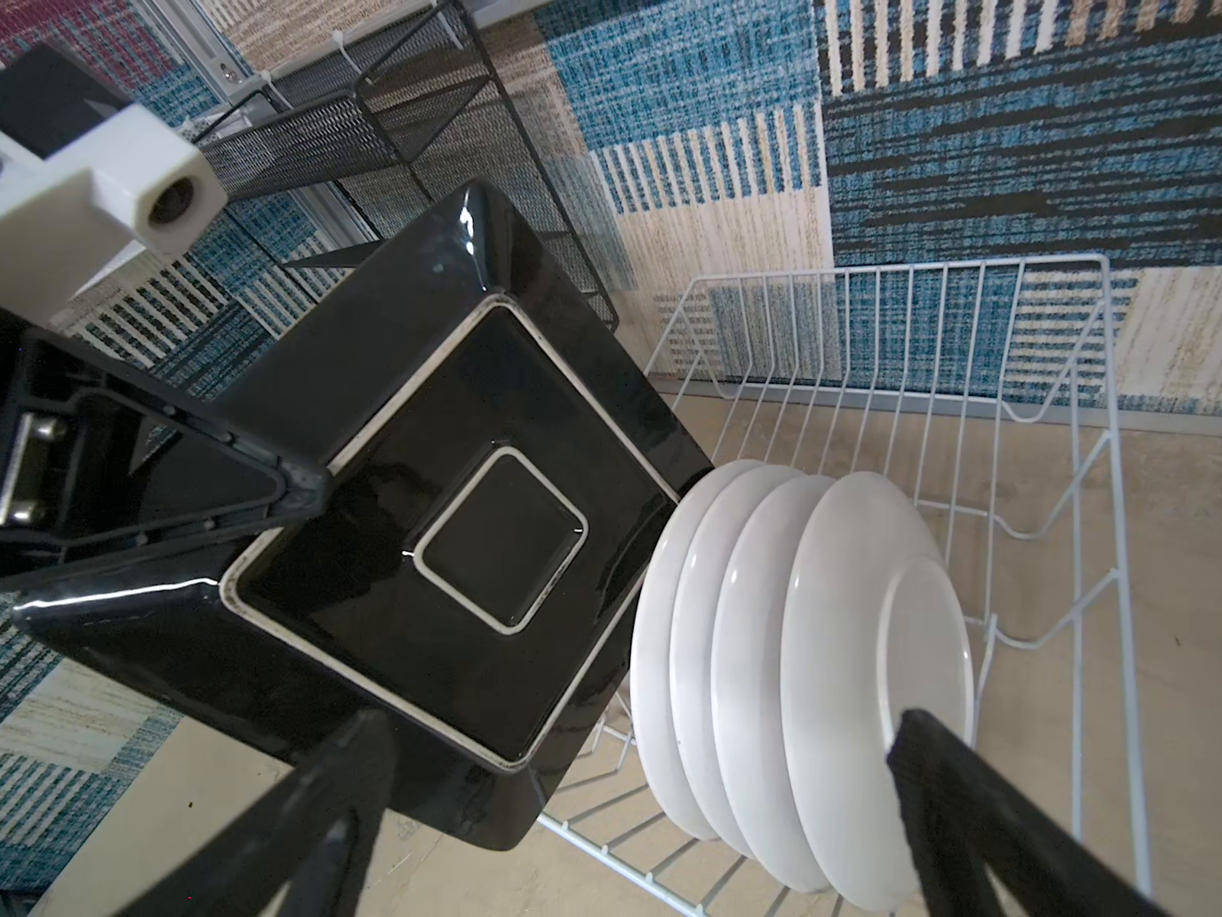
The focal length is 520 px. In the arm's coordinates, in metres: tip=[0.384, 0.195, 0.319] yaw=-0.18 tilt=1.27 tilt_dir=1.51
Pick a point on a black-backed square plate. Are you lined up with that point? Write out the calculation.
Black-backed square plate: pixel (435, 517)
Going straight down, the gripper lands at: (800, 901)
Offset right in the picture: about -0.106 m
Offset up in the picture: about 0.102 m
Picture right, in the arm's axes = (cos(yaw), sin(yaw)) = (cos(-0.18), sin(-0.18)) = (0.984, -0.179)
Picture up, in the arm's axes = (-sin(yaw), cos(yaw)) = (0.179, 0.984)
Move = offset right * picture right + offset up * picture up = -0.106 * (0.984, -0.179) + 0.102 * (0.179, 0.984) = (-0.086, 0.119) m
New position = tip + move = (0.384, 0.195) + (-0.086, 0.119) = (0.298, 0.314) m
Length of the move = sqrt((-0.086)^2 + 0.119^2) = 0.147 m
Lined up (within 0.02 m)? 0.147 >= 0.02, so no
